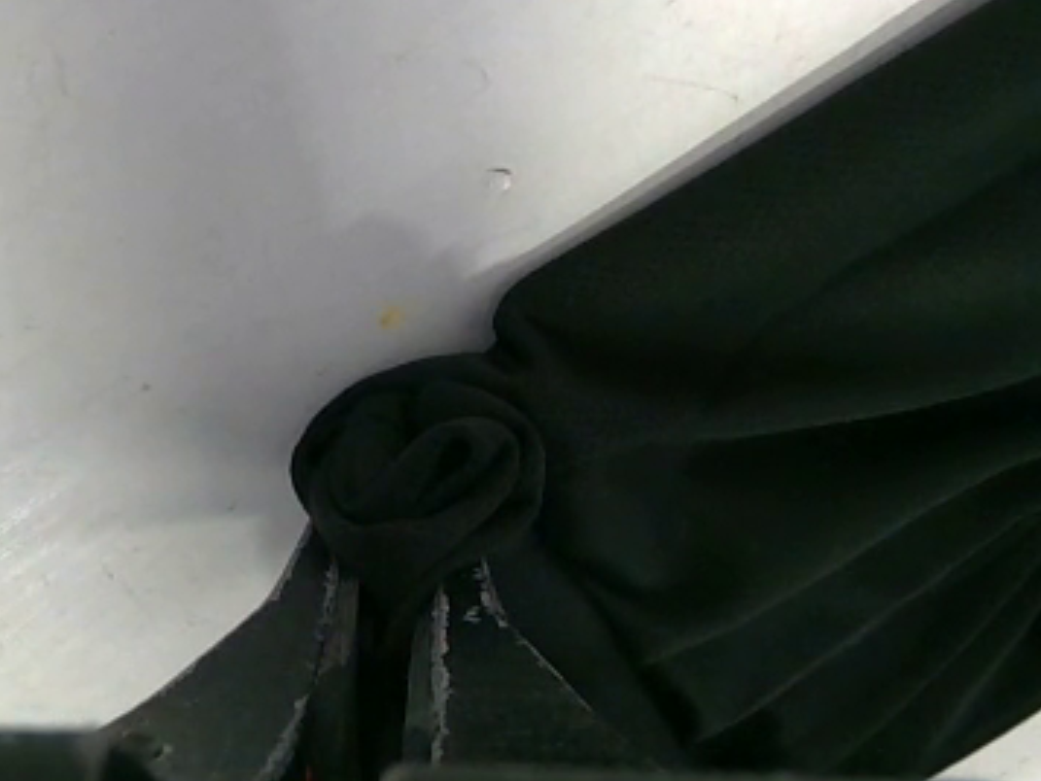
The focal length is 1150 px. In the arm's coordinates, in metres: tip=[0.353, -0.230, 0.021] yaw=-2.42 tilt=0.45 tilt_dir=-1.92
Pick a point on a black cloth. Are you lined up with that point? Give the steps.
Black cloth: pixel (992, 371)
Going straight down, the gripper lands at: (378, 487)
Offset right in the image: about 0.090 m
Offset up in the image: about 0.006 m
Image right, in the arm's axes = (cos(yaw), sin(yaw)) = (cos(-2.42), sin(-2.42)) = (-0.751, -0.661)
Image up, in the arm's axes = (-sin(yaw), cos(yaw)) = (0.661, -0.751)
Move = offset right * image right + offset up * image up = 0.090 * (-0.751, -0.661) + 0.006 * (0.661, -0.751) = (-0.064, -0.064) m
Goal = tip + move = (0.353, -0.230) + (-0.064, -0.064) = (0.289, -0.294) m
Length of the move = sqrt((-0.064)^2 + (-0.064)^2) = 0.091 m
Lined up (within 0.02 m)? 0.091 >= 0.02, so no
